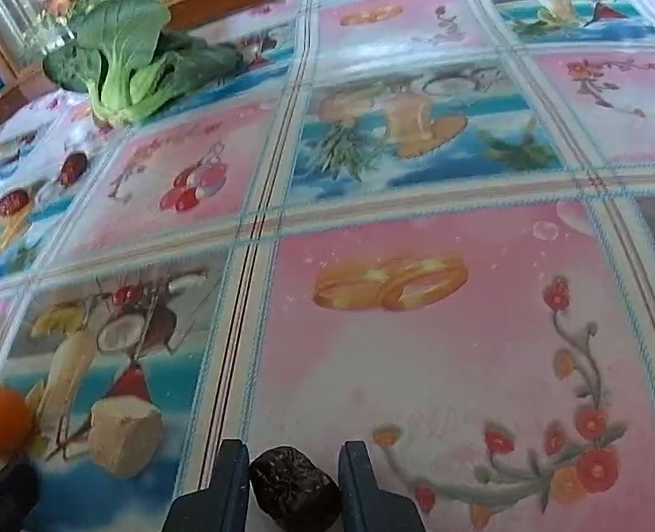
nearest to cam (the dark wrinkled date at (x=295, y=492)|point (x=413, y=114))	The dark wrinkled date at (x=295, y=492)
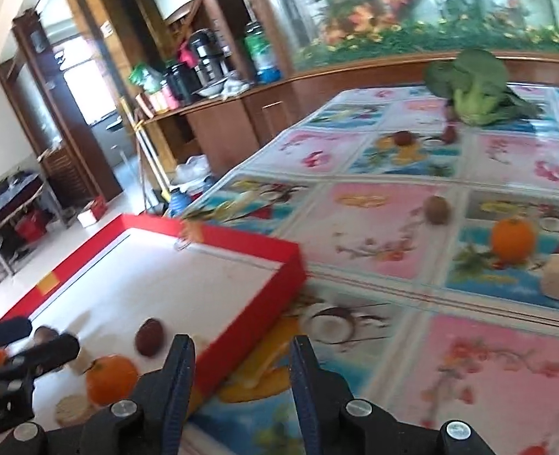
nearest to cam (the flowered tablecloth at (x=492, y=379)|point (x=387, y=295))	The flowered tablecloth at (x=492, y=379)
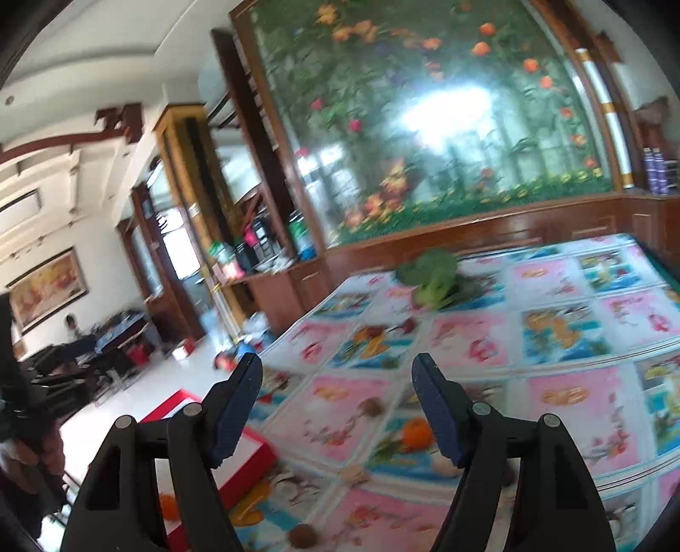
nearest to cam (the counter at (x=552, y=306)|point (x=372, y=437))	Point (x=372, y=437)
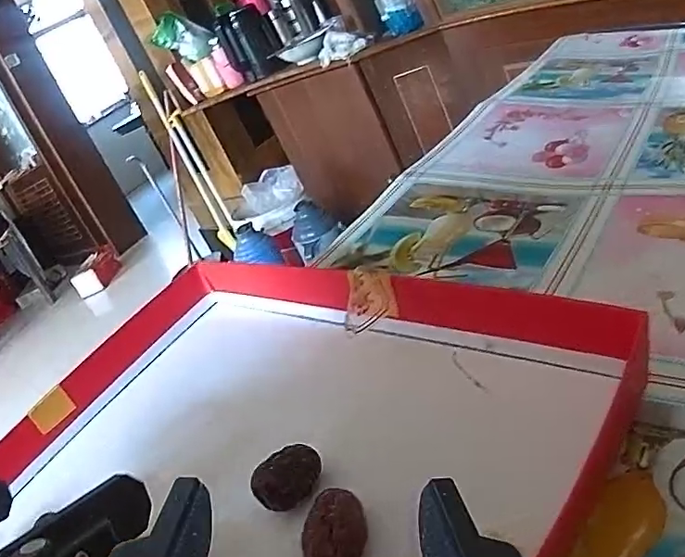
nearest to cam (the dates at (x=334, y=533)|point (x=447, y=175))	The dates at (x=334, y=533)
